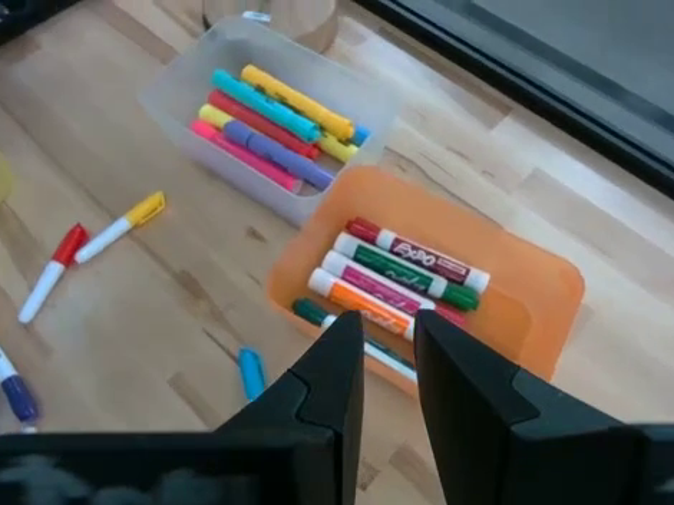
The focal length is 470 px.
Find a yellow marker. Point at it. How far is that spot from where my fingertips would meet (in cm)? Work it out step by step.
Where the fingertips would meet: at (398, 334), depth ≈ 10.9 cm
Yellow marker: at (149, 207), depth ≈ 39.7 cm
Forward = object depth - fingertip depth = 39.7 - 10.9 = 28.8 cm
Right of the fingertips ≈ -18.4 cm
Down from the fingertips ≈ -5.9 cm
Distance = sqrt(forward^2 + right^2 + down^2) = sqrt(28.8^2 + (-18.4)^2 + (-5.9)^2) = 34.7 cm
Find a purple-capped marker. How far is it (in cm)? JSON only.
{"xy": [22, 402], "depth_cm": 32.6}
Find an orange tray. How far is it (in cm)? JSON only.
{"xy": [519, 322], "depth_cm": 36.5}
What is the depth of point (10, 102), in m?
0.460
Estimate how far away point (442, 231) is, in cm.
36.1
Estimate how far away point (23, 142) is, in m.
0.439
